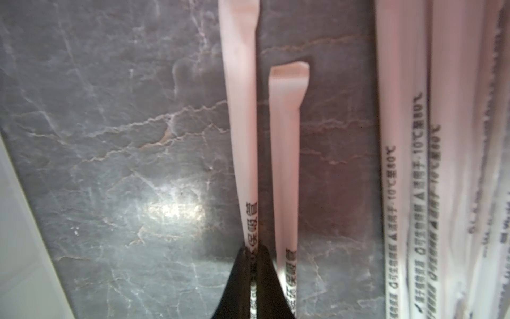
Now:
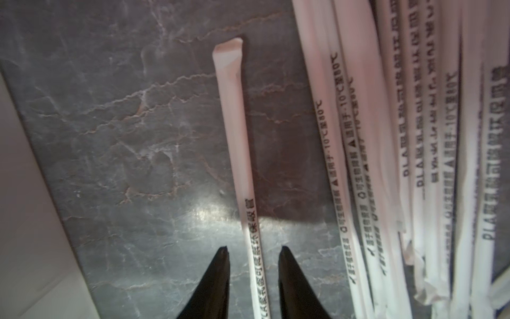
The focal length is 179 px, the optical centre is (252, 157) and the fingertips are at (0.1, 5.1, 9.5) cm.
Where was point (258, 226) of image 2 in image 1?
[296, 278]
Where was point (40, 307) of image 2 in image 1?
out of view
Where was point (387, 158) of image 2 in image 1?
[460, 215]
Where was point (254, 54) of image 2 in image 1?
[316, 82]
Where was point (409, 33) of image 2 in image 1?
[509, 77]
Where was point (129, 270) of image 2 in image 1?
[135, 317]
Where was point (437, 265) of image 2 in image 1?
out of view
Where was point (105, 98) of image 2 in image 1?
[119, 120]
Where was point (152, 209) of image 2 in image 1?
[170, 252]
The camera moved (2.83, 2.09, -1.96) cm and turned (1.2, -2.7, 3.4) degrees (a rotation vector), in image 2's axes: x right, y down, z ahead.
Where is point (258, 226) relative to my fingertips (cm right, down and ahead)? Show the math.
Same point in image 1: (296, 278)
Lens distortion: small
Without the rotation = (296, 278) rotated by (-1.2, 2.7, -3.4) degrees = (313, 282)
Shift in y = 282 - 226 = 56 px
Pixels from centre = 282 - 157 = 125 px
Depth = (focal length * move down - pixels from centre * move ahead) / shift = (179 * 2.09 - 125 * (-1.96)) / 56 = (374.11 - (-245)) / 56 = 619.11 / 56 = 11.1 cm
Right of the camera ~ 0.4 cm
Down from the camera ~ 4.0 cm
From the fingertips = (right, down, depth) - fingertips = (0.4, 4.0, 11.1) - (0.1, 5.1, 9.5) = (0.3, -1.1, 1.6) cm
Between the fingers? no
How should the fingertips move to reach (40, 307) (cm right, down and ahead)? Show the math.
Same point in image 1: out of view, so can't triangulate
Depth ~ 11.1 cm
Right of the camera ~ -13.2 cm
Down from the camera ~ 8.8 cm
From the fingertips = (right, down, depth) - fingertips = (-13.2, 8.8, 11.1) - (0.1, 5.1, 9.5) = (-13.3, 3.7, 1.6) cm
Between the fingers? no
